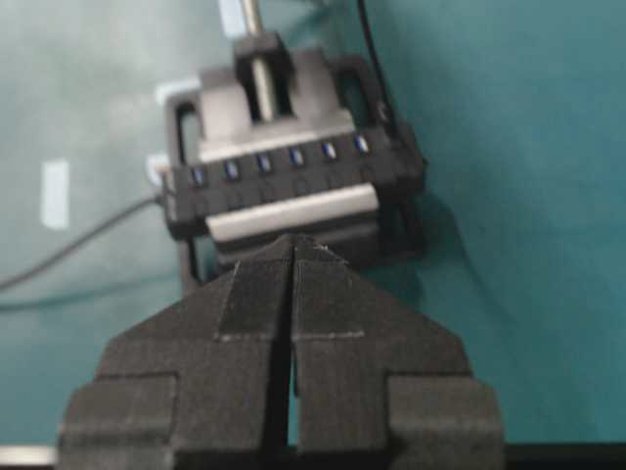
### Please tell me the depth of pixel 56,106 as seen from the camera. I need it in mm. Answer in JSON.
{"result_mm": 509}

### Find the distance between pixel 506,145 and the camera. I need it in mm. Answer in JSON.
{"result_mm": 453}

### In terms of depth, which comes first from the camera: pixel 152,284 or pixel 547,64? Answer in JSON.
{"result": "pixel 152,284"}

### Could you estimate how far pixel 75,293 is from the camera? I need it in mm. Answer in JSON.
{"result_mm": 422}

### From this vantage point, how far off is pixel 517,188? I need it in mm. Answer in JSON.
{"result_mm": 433}

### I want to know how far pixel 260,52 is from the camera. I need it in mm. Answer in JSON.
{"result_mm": 455}

